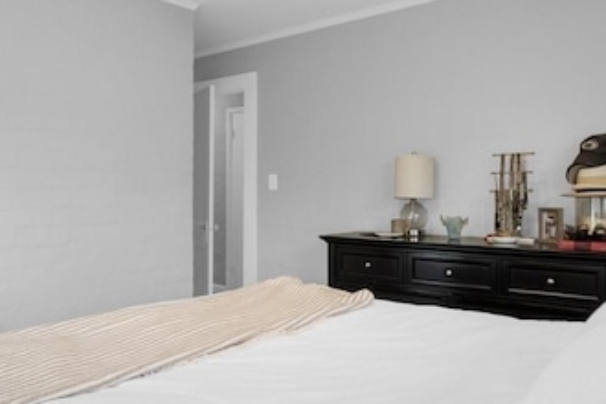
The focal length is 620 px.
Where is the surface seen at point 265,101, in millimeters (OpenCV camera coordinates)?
(-320, -805, 4948)

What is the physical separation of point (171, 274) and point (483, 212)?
1.99 meters

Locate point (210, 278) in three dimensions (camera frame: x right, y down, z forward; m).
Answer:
(-0.80, 0.65, 5.17)

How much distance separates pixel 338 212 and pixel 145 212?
144 centimetres

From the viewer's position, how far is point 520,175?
12.4 feet

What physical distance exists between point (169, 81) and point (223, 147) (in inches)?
63.0

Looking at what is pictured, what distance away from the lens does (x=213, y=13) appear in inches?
170

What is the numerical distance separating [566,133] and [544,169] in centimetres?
23

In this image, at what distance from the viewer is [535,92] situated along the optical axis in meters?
3.76

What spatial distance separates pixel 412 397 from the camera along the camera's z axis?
142cm

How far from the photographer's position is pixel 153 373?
1525 mm

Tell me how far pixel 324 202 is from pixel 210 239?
3.82 feet

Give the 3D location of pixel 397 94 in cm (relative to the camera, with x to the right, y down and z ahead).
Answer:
(61, -72, 428)

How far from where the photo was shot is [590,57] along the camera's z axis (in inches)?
141

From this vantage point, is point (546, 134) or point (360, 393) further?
point (546, 134)

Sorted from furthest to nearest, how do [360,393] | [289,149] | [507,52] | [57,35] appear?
[289,149] > [507,52] > [57,35] > [360,393]

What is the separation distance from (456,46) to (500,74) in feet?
1.10

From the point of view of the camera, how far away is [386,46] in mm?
4309

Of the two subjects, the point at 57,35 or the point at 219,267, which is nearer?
the point at 57,35

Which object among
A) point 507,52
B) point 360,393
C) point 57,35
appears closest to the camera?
point 360,393

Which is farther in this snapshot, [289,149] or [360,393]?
[289,149]

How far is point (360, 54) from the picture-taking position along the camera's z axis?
442cm

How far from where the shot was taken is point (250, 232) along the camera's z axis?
5029 mm
